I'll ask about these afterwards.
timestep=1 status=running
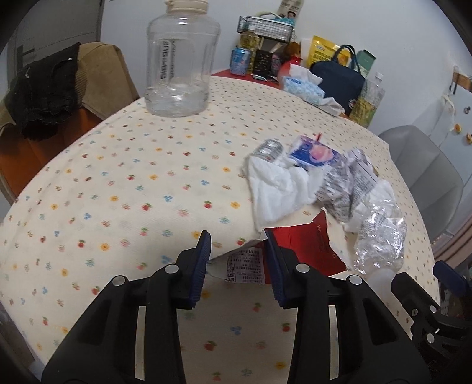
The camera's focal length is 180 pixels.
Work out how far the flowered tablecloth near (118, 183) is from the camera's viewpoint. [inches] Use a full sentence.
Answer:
The flowered tablecloth near (118, 183) has a depth from the camera of 6.2 inches.
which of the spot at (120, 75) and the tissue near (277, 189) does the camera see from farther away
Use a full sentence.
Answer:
Of the spot at (120, 75) and the tissue near (277, 189), the camera is farther from the spot at (120, 75).
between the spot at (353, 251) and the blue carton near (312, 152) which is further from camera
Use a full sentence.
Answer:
Given the spot at (353, 251) and the blue carton near (312, 152), the farther one from the lens is the blue carton near (312, 152).
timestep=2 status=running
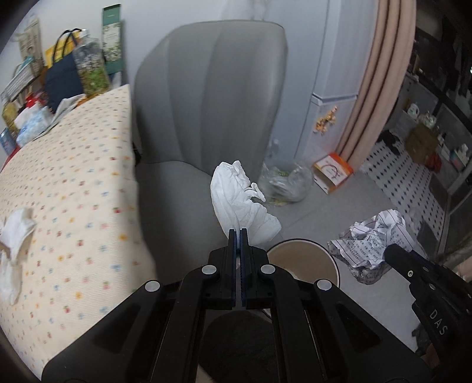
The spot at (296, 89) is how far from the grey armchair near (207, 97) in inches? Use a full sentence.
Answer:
The grey armchair near (207, 97) and the spot at (296, 89) sit about 21.8 inches from each other.
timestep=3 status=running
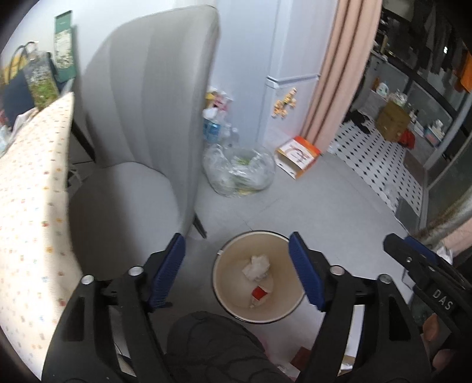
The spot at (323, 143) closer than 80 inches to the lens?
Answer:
yes
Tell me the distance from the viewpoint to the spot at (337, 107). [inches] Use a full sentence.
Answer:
From the viewpoint of this photo, the spot at (337, 107) is 34.8 inches away.
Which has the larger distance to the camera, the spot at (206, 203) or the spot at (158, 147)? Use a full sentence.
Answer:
Between the spot at (206, 203) and the spot at (158, 147), the more distant from the lens is the spot at (206, 203).
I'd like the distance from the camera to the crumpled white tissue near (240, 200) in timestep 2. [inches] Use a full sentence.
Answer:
Along the camera's viewing axis, the crumpled white tissue near (240, 200) in timestep 2 is 5.7 inches out.
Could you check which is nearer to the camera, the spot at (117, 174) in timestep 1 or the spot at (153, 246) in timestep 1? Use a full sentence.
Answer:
Between the spot at (117, 174) in timestep 1 and the spot at (153, 246) in timestep 1, the one more in the foreground is the spot at (153, 246) in timestep 1.
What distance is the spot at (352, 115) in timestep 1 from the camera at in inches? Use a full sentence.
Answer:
The distance from the camera to the spot at (352, 115) in timestep 1 is 21.1 inches.
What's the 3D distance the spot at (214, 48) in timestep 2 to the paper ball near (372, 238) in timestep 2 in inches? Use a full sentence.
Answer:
The distance of the spot at (214, 48) in timestep 2 from the paper ball near (372, 238) in timestep 2 is about 19.5 inches.
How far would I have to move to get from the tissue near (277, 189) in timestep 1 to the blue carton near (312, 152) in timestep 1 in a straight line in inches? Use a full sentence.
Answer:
From the tissue near (277, 189) in timestep 1 to the blue carton near (312, 152) in timestep 1 it is 4.1 inches.
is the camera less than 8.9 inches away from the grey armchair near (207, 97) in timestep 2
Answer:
no
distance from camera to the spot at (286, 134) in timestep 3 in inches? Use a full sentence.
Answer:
The camera sees the spot at (286, 134) in timestep 3 at a depth of 41.5 inches.
